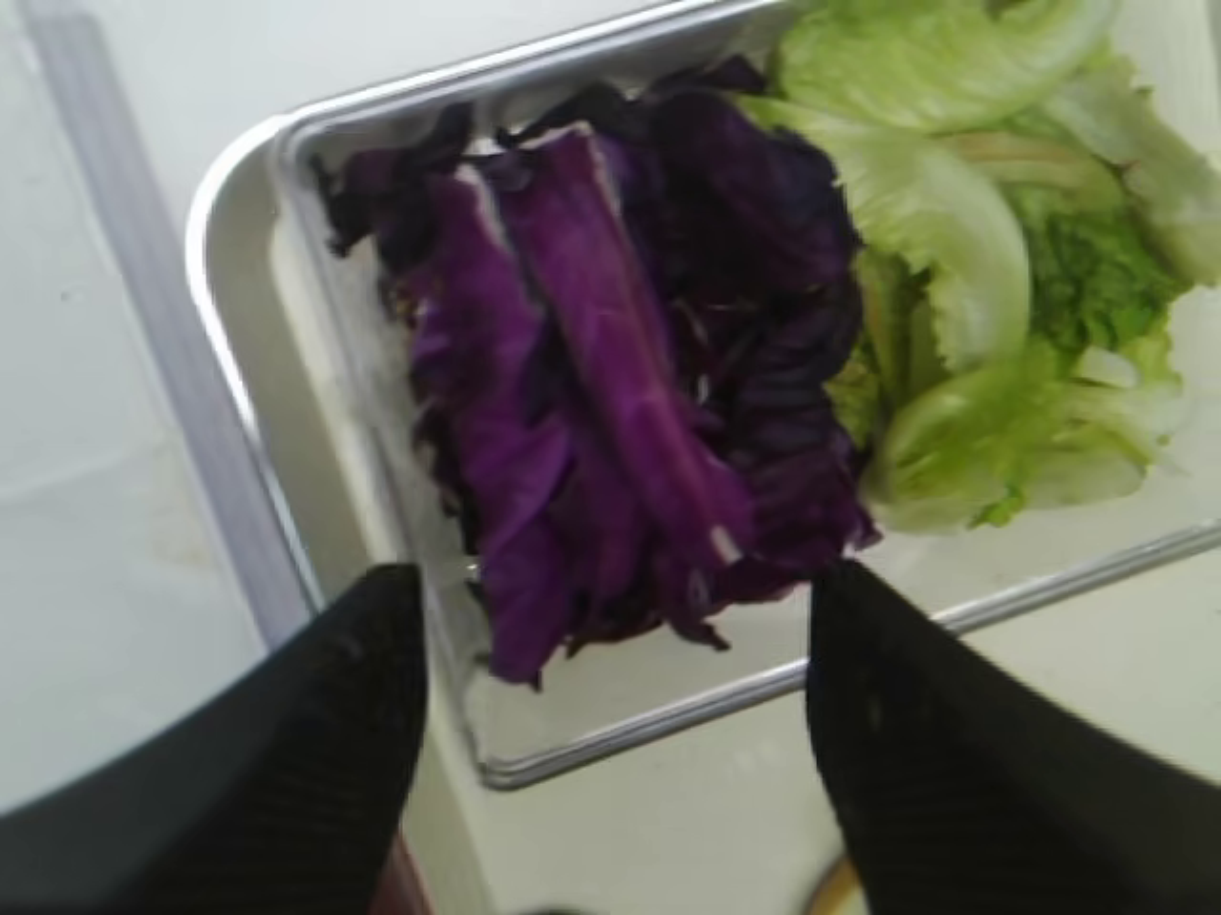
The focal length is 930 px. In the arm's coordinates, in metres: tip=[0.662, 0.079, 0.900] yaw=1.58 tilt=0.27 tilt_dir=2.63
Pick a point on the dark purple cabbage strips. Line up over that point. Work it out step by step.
Dark purple cabbage strips: at (611, 401)
Going straight down, the gripper lands at: (562, 491)
Error right in the image ≈ 0.009 m
Error up in the image ≈ 0.020 m
Image right, in the arm's axes = (cos(yaw), sin(yaw)) = (cos(1.58), sin(1.58)) = (-0.009, 1.000)
Image up, in the arm's axes = (-sin(yaw), cos(yaw)) = (-1.000, -0.009)
Move = error right × image right + error up × image up = 0.009 × (-0.009, 1.000) + 0.020 × (-1.000, -0.009) = (-0.020, 0.009) m
New position = tip + move = (0.662, 0.079) + (-0.020, 0.009) = (0.642, 0.088) m
Length of the move = √((-0.020)² + 0.009²) = 0.022 m
Already lined up (within 0.02 m)? 0.022 ≥ 0.02, so no
